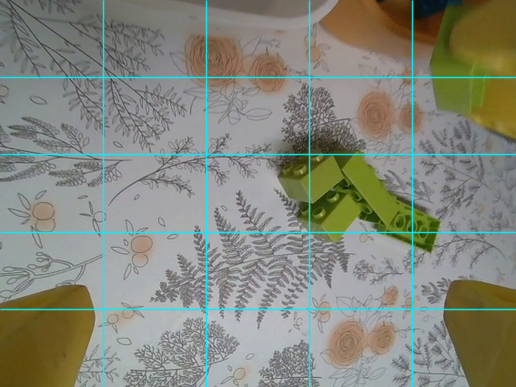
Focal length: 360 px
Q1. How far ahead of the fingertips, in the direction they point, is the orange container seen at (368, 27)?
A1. 17.4 centimeters

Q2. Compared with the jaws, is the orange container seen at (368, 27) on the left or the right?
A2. Right

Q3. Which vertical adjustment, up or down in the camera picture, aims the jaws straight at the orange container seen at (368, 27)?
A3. Up

